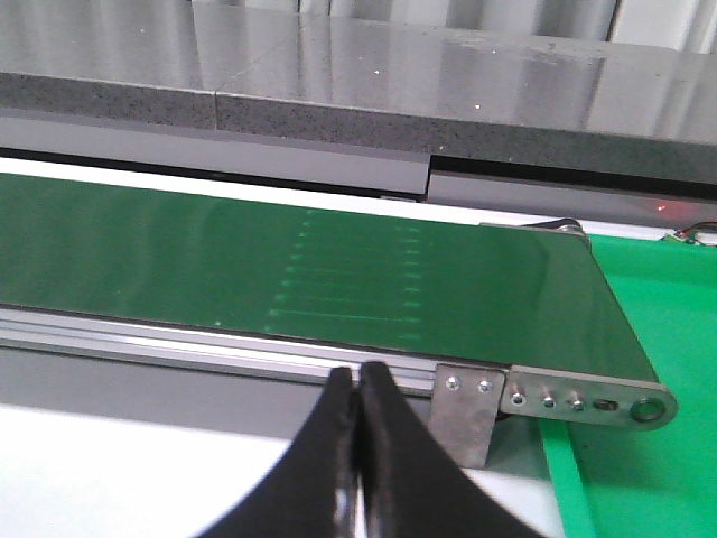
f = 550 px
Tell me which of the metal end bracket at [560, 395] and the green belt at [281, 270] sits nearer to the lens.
The metal end bracket is closer.
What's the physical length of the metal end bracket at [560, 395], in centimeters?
Probably 8.2 cm.
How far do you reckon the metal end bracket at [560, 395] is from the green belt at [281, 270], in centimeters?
Close to 16.6 cm.
